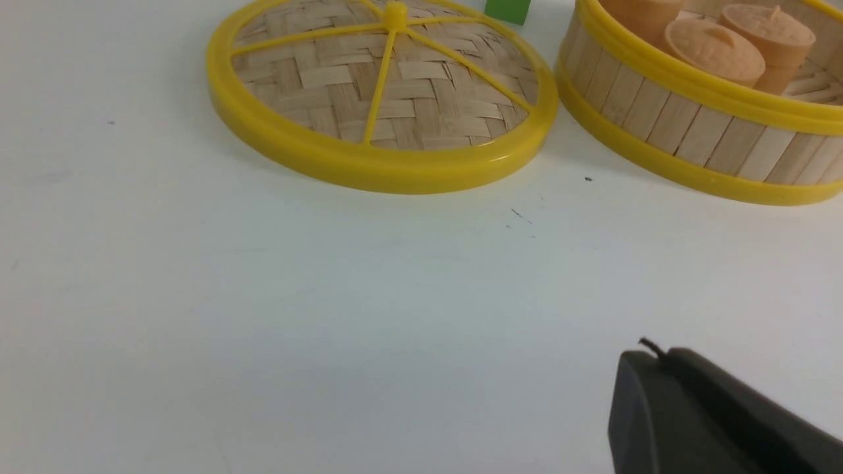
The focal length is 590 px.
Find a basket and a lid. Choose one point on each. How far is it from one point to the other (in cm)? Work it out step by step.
Basket: at (691, 131), depth ≈ 34.7 cm
Lid: at (382, 99), depth ≈ 32.7 cm
Difference across the image ≈ 17.9 cm
Depth difference = 34.7 - 32.7 = 2.0 cm
Straight-line distance = √(difference across the image² + depth difference²) = √(17.9² + 2.0²) = 18.0 cm
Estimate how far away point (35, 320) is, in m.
0.230
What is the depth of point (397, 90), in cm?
33.3
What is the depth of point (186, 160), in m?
0.311
